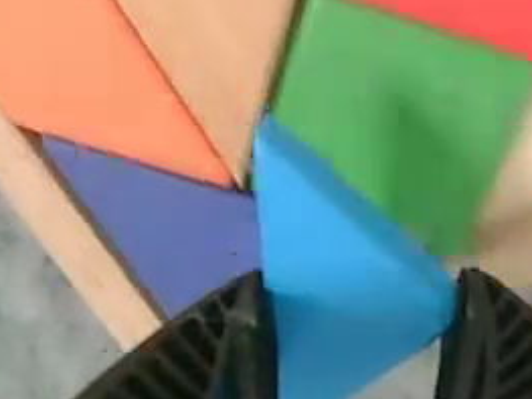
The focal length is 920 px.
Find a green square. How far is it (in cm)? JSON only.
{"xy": [409, 106], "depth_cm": 14.2}
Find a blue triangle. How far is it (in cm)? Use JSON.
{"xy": [363, 298], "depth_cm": 12.2}
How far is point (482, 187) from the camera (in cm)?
14.9
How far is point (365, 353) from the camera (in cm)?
12.5
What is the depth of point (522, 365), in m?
0.108
